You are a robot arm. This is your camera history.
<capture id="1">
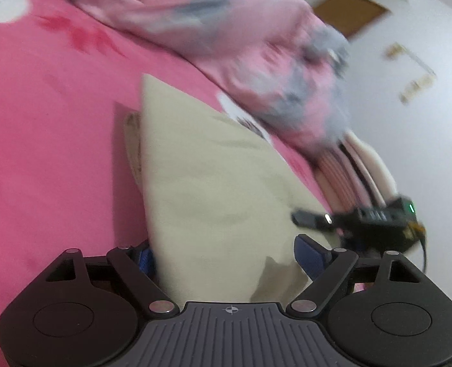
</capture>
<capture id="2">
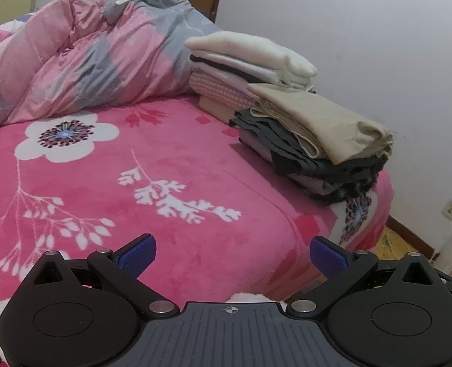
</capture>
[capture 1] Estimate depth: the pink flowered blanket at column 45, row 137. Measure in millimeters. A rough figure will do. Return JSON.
{"result_mm": 127}
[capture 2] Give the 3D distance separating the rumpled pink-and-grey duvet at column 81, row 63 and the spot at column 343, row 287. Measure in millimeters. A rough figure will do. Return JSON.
{"result_mm": 665}
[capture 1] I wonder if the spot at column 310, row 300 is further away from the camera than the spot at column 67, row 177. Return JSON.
{"result": false}
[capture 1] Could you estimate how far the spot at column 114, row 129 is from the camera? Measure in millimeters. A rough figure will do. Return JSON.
{"result_mm": 190}
